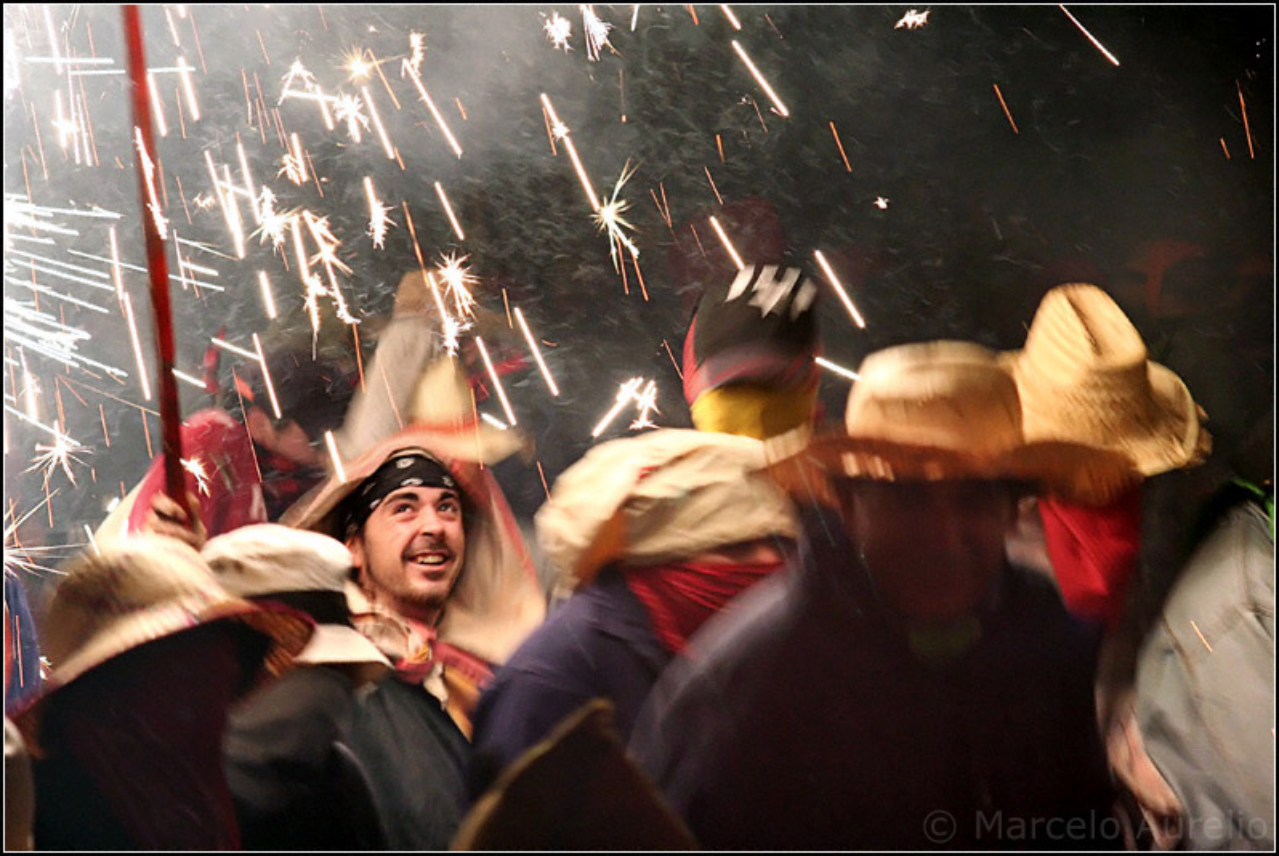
What is the longest measurement of the hat brim @ [948, 464]? Measure in m. -> about 0.39 metres
How far from the blue jacket @ [568, 674] is the red scarf @ [689, 593]? Measure in m. -> about 0.15 metres
Whats the length of the cream colored hat @ [941, 432]
Measure in m. -> about 0.38 metres
Range to the cream colored hat @ [941, 432]? Measure in m. -> about 1.47 metres
Camera distance of the red scarf @ [689, 593]? Measure in m. -> about 1.48 metres
